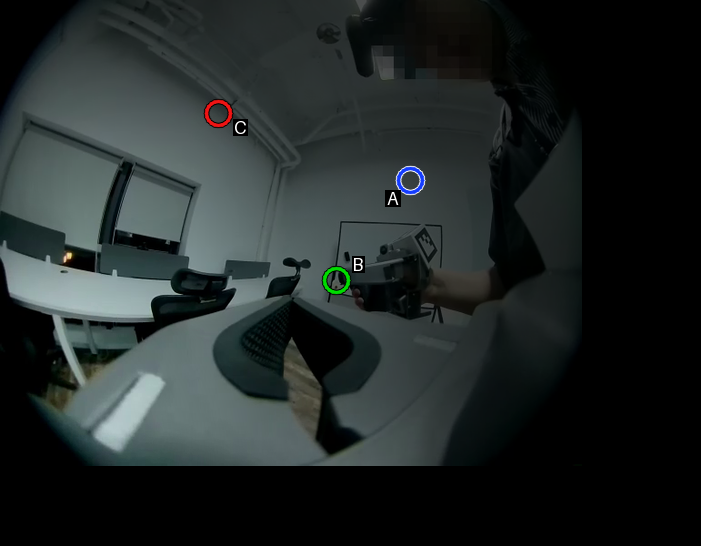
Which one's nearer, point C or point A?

Point C.

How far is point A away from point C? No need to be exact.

2.8 m.

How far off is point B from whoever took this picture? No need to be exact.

1.5 m.

